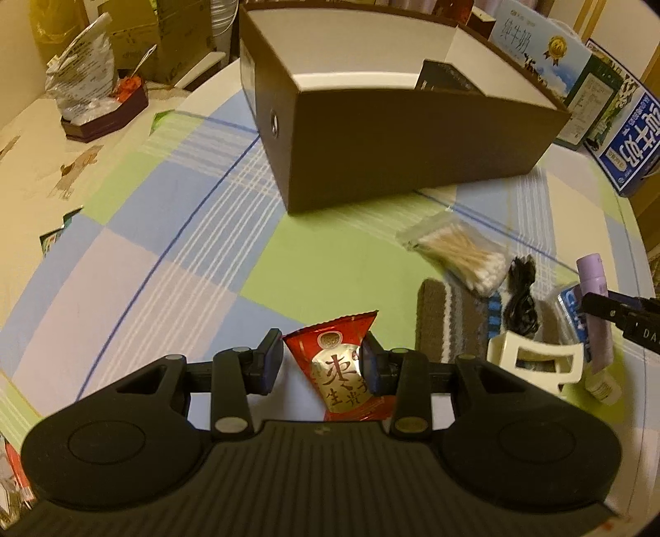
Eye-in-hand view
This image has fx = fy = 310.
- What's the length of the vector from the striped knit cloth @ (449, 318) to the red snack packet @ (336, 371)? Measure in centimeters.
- Approx. 11.3 centimeters.
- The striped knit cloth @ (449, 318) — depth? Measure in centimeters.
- Approx. 20.8 centimeters.
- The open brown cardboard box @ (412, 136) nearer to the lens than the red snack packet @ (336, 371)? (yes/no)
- No.
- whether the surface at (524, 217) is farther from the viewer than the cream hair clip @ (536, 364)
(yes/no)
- Yes.
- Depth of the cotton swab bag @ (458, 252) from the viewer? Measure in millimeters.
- Approx. 229 millimeters.
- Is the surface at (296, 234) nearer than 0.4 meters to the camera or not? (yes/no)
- Yes.
